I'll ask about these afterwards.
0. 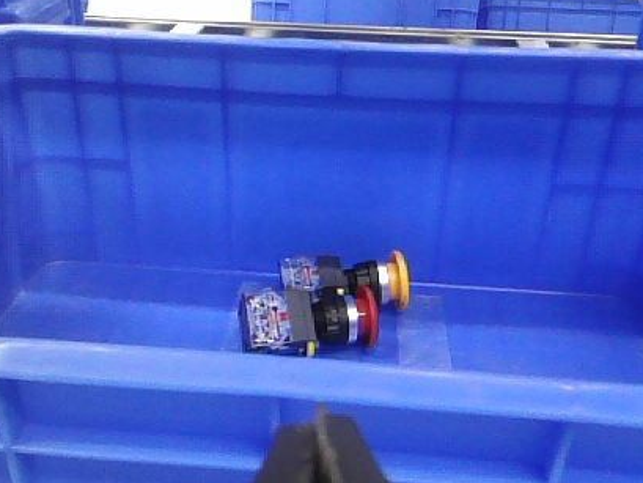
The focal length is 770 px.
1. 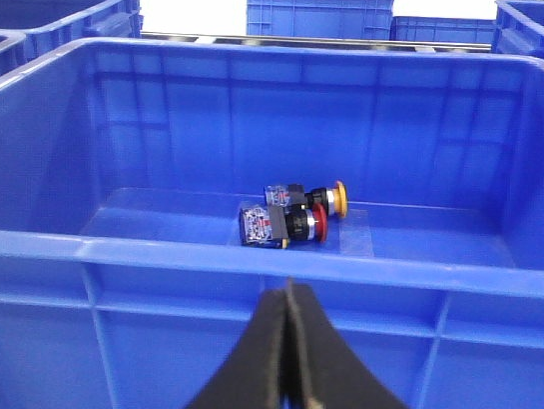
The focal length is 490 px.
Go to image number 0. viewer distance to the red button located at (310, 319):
43.8 cm
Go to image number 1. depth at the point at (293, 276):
18.2 cm
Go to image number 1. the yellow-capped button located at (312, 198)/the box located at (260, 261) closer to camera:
the box
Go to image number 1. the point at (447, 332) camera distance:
19.2 cm
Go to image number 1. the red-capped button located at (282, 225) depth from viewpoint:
44.0 cm
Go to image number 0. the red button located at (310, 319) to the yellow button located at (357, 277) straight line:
5.1 cm
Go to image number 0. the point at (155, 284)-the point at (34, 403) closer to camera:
the point at (34, 403)
